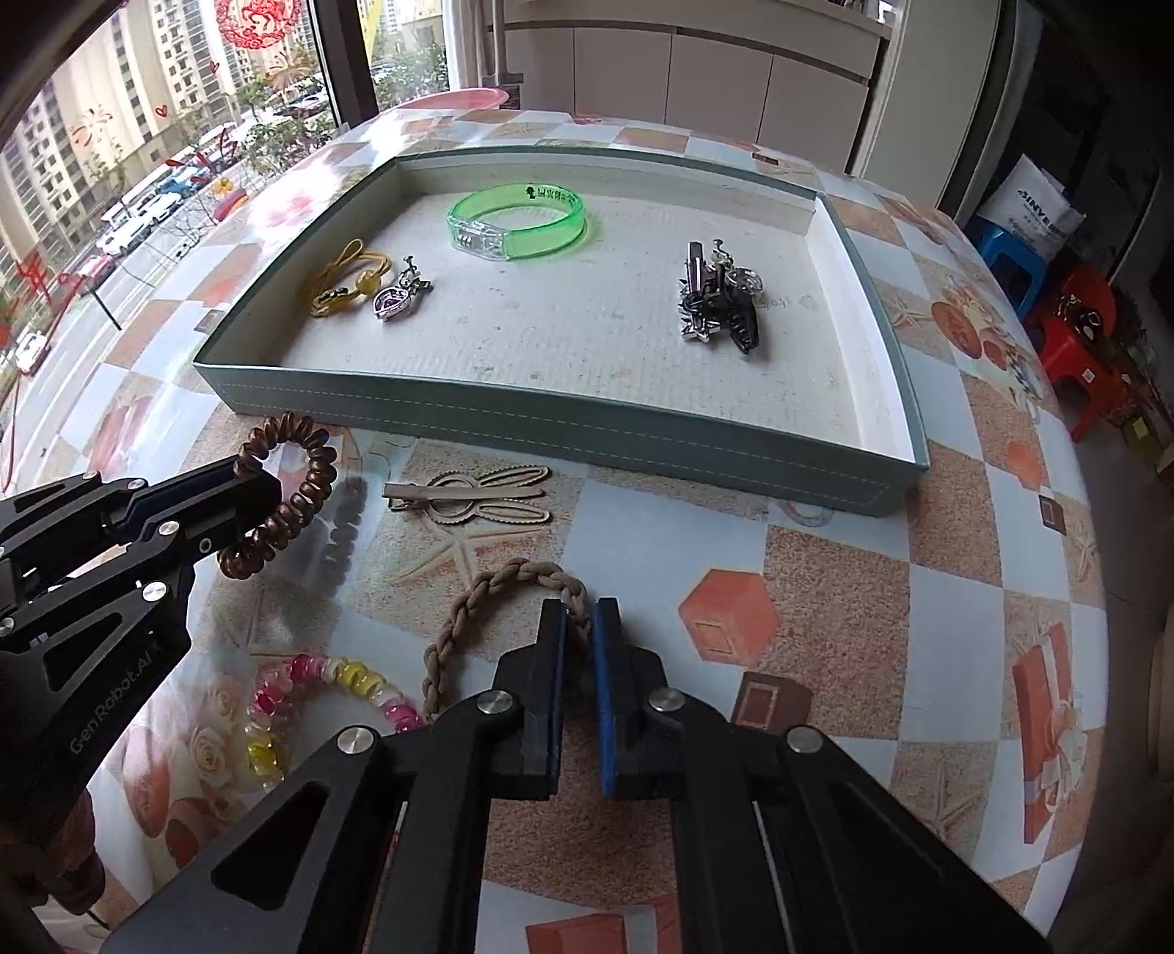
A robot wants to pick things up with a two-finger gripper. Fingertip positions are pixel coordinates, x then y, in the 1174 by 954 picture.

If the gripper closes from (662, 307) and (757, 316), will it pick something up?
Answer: Yes

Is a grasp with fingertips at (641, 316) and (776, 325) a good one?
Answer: Yes

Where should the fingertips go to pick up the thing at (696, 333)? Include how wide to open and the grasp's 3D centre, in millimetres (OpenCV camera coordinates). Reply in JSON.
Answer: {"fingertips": [[658, 301], [761, 314]], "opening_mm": 48, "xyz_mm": [61, -87, 182]}

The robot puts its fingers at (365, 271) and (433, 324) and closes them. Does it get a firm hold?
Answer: No

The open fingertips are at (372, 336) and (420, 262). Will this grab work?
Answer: Yes

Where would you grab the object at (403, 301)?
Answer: [[346, 349], [448, 254]]

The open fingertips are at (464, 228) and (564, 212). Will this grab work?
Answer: No

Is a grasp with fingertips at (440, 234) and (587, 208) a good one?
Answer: Yes

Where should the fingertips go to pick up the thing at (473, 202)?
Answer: [[438, 233], [595, 215]]

